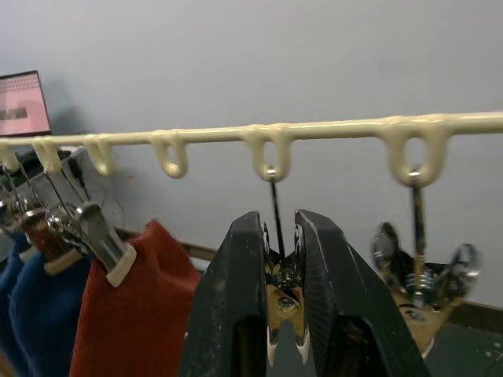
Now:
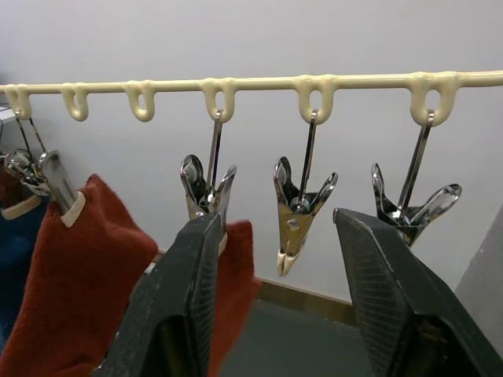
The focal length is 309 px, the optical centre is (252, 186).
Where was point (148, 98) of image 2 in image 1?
moved
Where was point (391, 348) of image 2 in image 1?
on the gripper
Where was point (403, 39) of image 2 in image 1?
out of view
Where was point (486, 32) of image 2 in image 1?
out of view
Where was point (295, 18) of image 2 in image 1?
out of view
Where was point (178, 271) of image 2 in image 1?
on the gripper
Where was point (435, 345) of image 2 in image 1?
on the gripper
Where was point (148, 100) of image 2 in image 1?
moved
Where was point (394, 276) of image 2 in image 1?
on the gripper
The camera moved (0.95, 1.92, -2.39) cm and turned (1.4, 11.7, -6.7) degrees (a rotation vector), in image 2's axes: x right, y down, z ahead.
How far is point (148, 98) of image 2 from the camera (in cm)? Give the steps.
Same point in image 1: it moved, so can't triangulate
Estimated depth ≈ 19.5 cm
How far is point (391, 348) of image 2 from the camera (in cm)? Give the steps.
Same point in image 1: it moves with the camera, so can't triangulate
Estimated depth ≈ 6.4 cm
